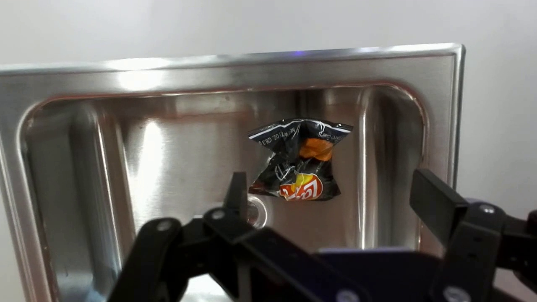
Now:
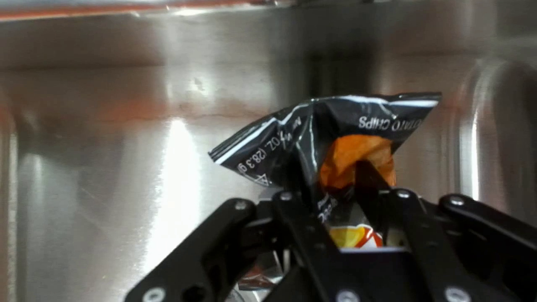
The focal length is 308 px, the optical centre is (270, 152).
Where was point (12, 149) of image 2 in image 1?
[116, 133]
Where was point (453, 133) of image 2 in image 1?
[356, 131]
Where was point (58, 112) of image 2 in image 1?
[141, 111]
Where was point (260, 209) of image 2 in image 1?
on the gripper
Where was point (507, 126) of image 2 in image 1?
[377, 126]
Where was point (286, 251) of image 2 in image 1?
on the gripper
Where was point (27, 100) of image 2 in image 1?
[123, 105]
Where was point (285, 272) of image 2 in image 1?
on the gripper
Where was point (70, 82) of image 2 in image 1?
[148, 95]
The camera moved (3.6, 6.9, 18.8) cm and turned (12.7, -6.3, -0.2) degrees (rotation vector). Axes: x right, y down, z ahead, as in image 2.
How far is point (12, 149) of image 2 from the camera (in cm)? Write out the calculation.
Same point in image 1: (116, 133)
Lens distortion: small
Without the rotation = (116, 133) rotated by (-12.7, 6.3, 0.2) degrees = (155, 201)
Parallax in x = 155 − 12 = 143 px
Pixels from centre = 155 − 270 = -115 px
Depth = (focal length × move right − pixels from centre × move ahead) ÷ parallax = (308 × 3.6 − (-115) × 18.8) ÷ 143 = (1108.8 − (-2162)) ÷ 143 = 3270.8 ÷ 143 = 22.9 cm
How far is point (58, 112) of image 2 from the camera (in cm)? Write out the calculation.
Same point in image 1: (141, 111)
Lens distortion: small
Without the rotation = (141, 111) rotated by (-12.7, 6.3, 0.2) degrees = (180, 180)
Parallax in x = 180 − 58 = 122 px
Pixels from centre = 180 − 270 = -90 px
Depth = (focal length × move right − pixels from centre × move ahead) ÷ parallax = (308 × 3.6 − (-90) × 18.8) ÷ 122 = (1108.8 − (-1692)) ÷ 122 = 2800.8 ÷ 122 = 23.0 cm
